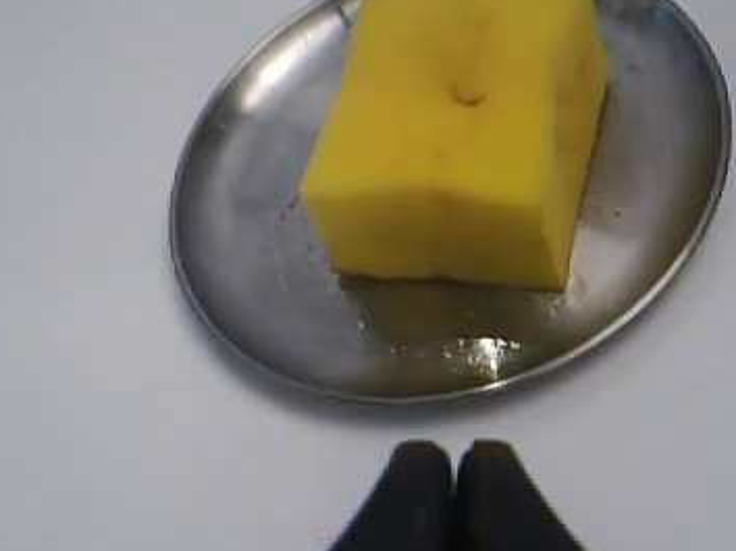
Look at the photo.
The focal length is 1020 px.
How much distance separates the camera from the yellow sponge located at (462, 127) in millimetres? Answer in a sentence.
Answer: The camera sees the yellow sponge located at (462, 127) at a depth of 413 millimetres.
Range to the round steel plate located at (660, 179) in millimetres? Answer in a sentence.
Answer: The round steel plate located at (660, 179) sits 439 millimetres from the camera.
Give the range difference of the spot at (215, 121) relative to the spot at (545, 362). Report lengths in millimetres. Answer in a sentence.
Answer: Relative to the spot at (545, 362), the spot at (215, 121) is further back by 135 millimetres.
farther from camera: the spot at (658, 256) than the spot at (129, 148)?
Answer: no
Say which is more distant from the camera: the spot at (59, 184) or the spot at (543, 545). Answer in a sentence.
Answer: As for the spot at (59, 184) and the spot at (543, 545), the farther away is the spot at (59, 184).
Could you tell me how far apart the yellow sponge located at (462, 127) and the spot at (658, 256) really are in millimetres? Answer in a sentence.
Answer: The yellow sponge located at (462, 127) and the spot at (658, 256) are 96 millimetres apart.
